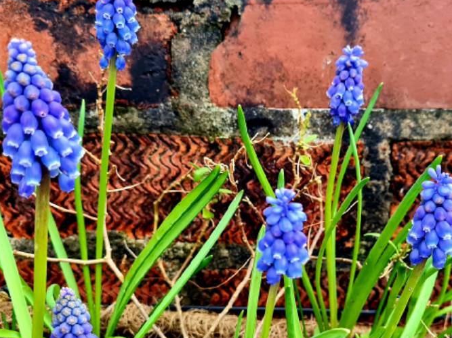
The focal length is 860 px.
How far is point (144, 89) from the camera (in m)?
0.412
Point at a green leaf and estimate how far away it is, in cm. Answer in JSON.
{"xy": [148, 325], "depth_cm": 33.8}
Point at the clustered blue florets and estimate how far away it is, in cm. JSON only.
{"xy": [36, 125], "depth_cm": 26.0}
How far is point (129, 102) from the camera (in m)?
0.414
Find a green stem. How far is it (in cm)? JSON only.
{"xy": [101, 197], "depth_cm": 36.1}
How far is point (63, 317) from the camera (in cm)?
30.3
